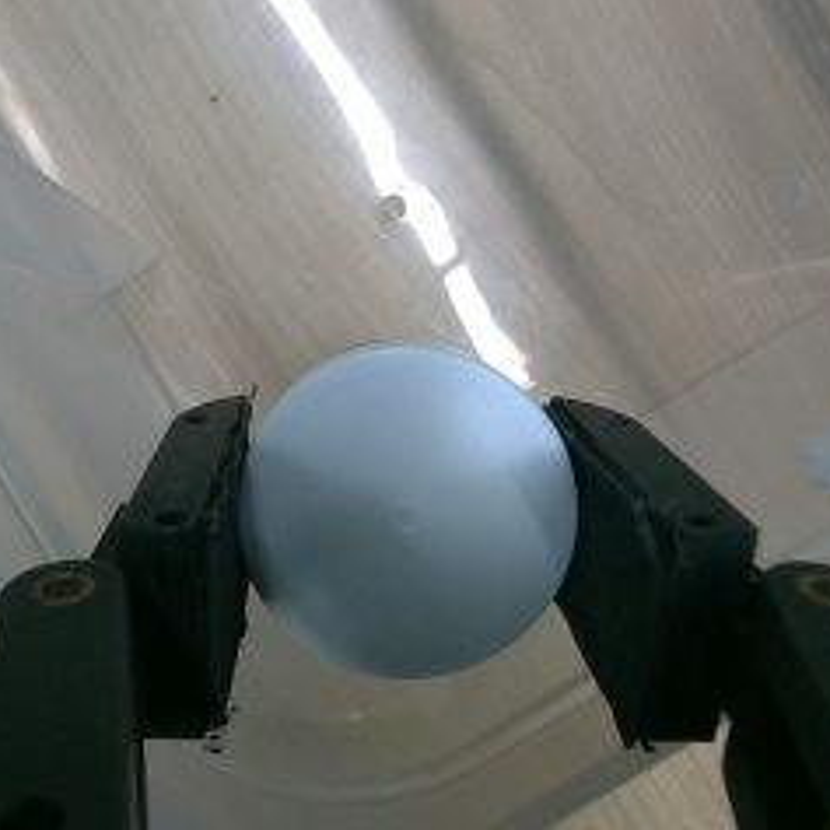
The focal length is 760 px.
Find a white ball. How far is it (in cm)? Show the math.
Location: (407, 506)
Opposite edges: (409, 348), (409, 677)
Size in the image = 677 - 348 = 329 px
Real size ~ 3.8 cm
Distance from the camera = focal length * real size / size in the image = 760 * 3.8 / 329 = 8.8 cm
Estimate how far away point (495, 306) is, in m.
0.180
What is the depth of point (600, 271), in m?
0.179
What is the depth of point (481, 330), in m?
0.180
